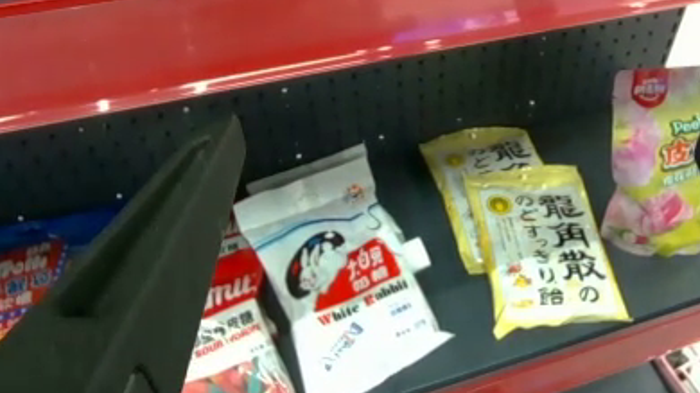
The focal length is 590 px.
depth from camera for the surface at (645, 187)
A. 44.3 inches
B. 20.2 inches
B.
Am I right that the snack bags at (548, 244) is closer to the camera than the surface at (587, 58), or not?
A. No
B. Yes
B.
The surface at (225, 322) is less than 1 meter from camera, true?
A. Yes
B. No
A.
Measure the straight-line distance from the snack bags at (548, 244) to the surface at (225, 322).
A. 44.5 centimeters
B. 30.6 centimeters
B.
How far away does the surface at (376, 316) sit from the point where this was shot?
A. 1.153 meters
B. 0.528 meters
B.
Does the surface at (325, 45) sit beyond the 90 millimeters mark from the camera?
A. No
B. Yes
B.
